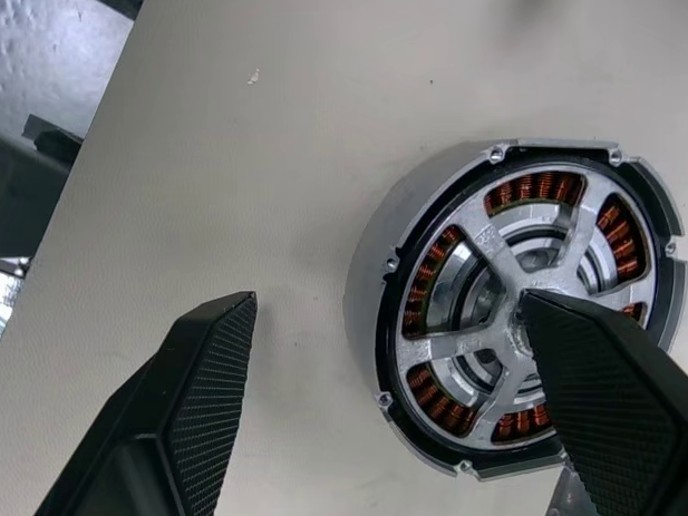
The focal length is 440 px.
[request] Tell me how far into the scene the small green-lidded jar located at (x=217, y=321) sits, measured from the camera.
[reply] I can't find the small green-lidded jar in this picture.
[request] Tell me which of point (x=333, y=361) and the motor housing located at (x=391, y=293) sits nearer to the lens.
[reply] The motor housing located at (x=391, y=293) is closest.
[request] Distance of point (x=536, y=337) from the lens?
[reply] Somewhere near 3.7 inches.
